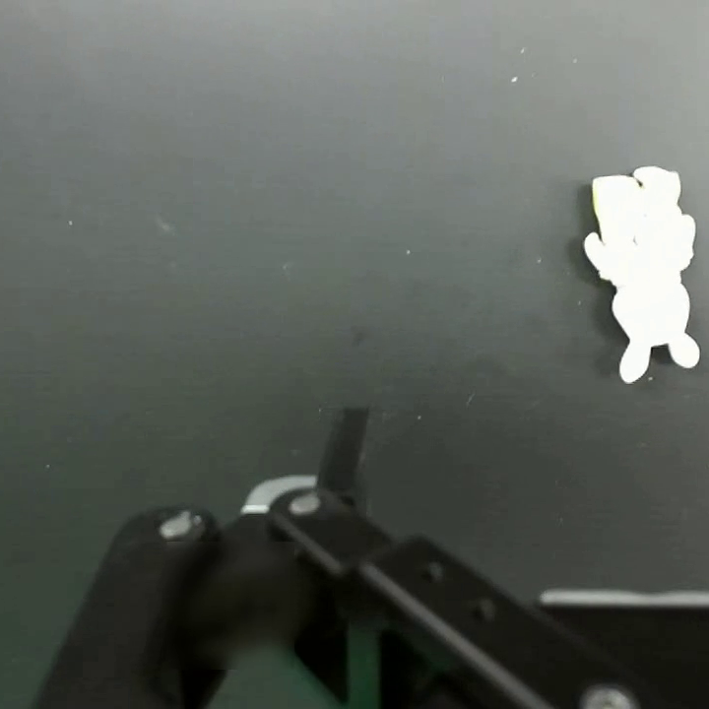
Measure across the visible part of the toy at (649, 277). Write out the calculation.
Physical span ≈ 9.5 cm
Opposite edges: (623, 175), (671, 358)
Apparent span = sqrt((671 - 623)^2 + (358 - 175)^2) = 189 px
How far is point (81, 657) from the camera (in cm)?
8.3
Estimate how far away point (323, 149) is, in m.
0.359
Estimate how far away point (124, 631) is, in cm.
8.6
